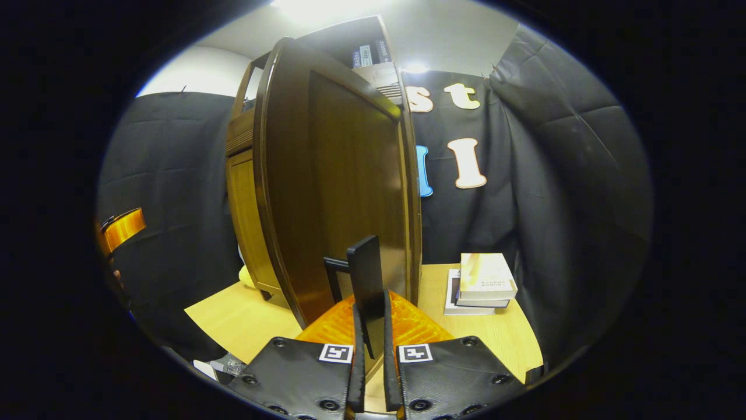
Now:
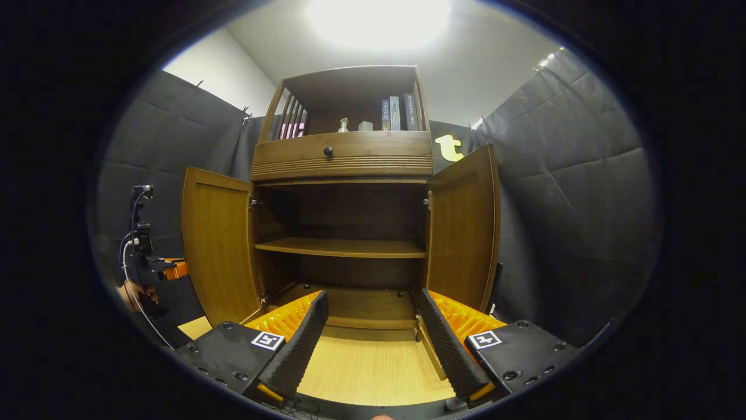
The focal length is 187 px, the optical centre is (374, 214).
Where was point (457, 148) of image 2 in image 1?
[470, 95]
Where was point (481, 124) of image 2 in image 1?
[493, 71]
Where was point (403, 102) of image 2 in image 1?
[375, 48]
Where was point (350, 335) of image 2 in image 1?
hidden
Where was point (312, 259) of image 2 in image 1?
hidden
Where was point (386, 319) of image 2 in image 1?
hidden
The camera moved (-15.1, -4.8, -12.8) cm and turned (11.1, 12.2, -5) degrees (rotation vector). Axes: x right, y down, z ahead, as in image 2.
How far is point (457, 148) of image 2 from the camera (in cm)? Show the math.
Match in image 1: (470, 95)
Lens distortion: too large to triangulate
Depth ≈ 125.2 cm
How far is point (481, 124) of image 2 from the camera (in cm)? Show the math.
Match in image 1: (493, 71)
Lens distortion: too large to triangulate
Depth ≈ 111.4 cm
